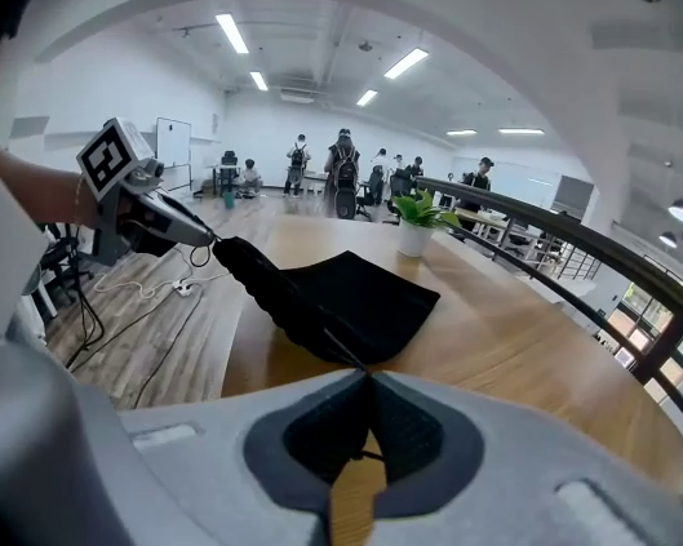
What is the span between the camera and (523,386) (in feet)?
0.607

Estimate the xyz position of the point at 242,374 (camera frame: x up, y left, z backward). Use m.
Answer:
(-0.112, 0.112, -0.194)

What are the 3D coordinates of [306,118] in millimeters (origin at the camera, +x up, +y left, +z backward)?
(4184, 1041, -4493)

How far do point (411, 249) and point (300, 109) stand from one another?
5974 mm

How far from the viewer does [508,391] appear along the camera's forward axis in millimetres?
182

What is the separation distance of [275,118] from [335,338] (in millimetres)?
6231

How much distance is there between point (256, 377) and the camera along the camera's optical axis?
0.636 ft

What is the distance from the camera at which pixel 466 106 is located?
3.273 meters

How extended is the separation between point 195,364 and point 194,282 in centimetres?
87.9

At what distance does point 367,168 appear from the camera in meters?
5.056

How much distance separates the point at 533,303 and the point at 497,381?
370 millimetres

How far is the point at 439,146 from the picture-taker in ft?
15.984

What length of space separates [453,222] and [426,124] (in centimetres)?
626.2

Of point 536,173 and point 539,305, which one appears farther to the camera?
point 536,173

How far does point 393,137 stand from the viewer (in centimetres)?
476.7

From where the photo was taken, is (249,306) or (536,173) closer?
(249,306)

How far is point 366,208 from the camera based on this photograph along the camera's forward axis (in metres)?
4.226

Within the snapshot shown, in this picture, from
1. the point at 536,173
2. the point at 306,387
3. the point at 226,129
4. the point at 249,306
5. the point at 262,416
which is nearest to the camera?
the point at 262,416

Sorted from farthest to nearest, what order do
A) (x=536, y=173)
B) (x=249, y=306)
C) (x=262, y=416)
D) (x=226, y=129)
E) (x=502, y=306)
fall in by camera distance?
(x=226, y=129), (x=536, y=173), (x=502, y=306), (x=249, y=306), (x=262, y=416)

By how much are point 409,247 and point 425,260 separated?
6.2 centimetres

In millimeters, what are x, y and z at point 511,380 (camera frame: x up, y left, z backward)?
(-157, -240, -197)

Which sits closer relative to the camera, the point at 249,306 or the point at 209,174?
the point at 249,306

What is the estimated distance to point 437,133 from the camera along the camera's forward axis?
4.688 m
